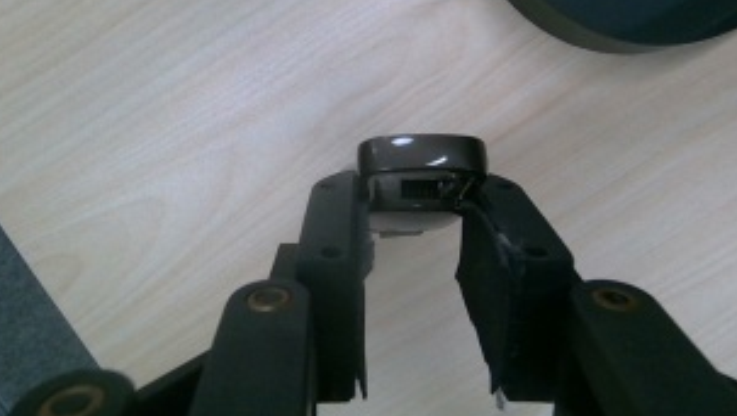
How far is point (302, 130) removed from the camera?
24.1cm

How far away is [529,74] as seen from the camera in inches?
9.40

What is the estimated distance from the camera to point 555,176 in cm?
24.6

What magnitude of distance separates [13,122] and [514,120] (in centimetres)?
23.1

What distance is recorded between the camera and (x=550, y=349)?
0.080 meters

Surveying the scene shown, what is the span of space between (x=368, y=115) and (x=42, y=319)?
930mm

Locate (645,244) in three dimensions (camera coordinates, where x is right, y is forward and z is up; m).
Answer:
(0.131, 0.252, -0.017)

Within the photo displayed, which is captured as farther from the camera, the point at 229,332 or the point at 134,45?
the point at 134,45

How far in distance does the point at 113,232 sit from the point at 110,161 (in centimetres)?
3.3

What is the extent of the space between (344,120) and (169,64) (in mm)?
83

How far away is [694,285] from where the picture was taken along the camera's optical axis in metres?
0.255

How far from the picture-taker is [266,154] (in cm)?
24.2

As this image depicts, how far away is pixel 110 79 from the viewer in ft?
0.774

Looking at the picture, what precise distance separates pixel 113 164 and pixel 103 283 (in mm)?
58

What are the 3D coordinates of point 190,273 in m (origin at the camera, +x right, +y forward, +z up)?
(-0.084, 0.250, -0.031)

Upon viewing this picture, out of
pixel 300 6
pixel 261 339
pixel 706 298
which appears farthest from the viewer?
pixel 706 298

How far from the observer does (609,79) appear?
0.787 ft

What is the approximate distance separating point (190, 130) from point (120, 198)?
4.7 centimetres

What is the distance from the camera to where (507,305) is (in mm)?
78

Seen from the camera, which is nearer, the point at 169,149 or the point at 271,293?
the point at 271,293

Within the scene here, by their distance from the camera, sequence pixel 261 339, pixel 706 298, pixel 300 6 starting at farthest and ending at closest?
1. pixel 706 298
2. pixel 300 6
3. pixel 261 339

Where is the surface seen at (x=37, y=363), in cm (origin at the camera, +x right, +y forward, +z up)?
(-59.2, 94.6, -27.9)
